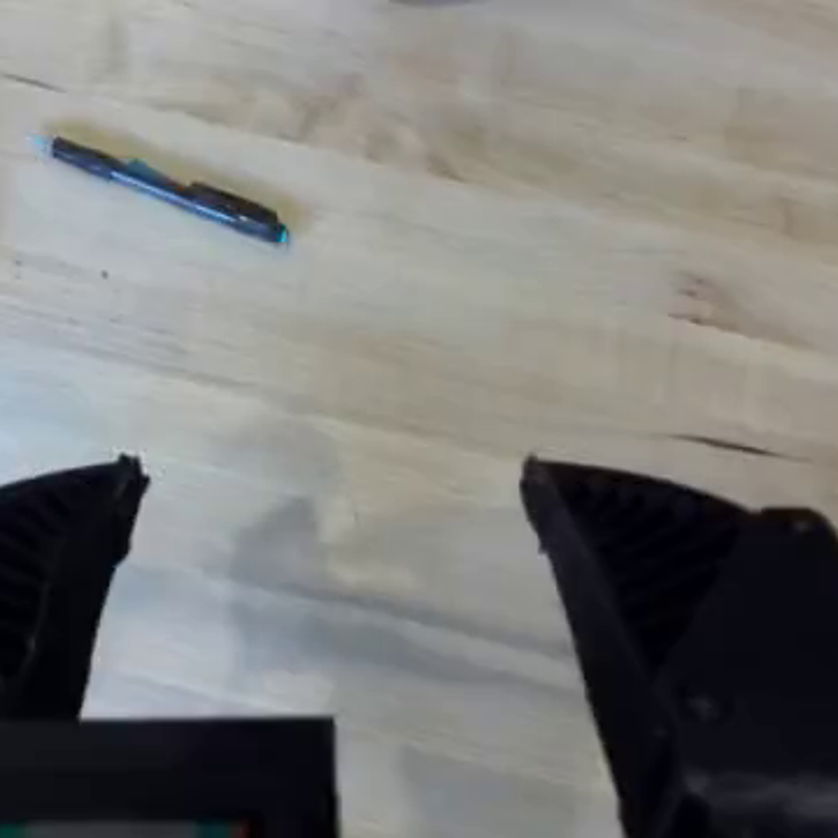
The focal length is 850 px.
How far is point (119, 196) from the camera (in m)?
0.443
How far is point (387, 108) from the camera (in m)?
0.451
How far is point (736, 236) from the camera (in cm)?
44.7
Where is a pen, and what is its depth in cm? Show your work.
Location: (171, 189)
Opposite edges: (51, 141), (287, 232)
Span in the image = √((287 − 51)² + (232 − 141)²) = 253 px
Real span ≈ 13.1 cm
Depth = focal length × real span / span in the image = 850 × 13.1 / 253 = 44.0 cm
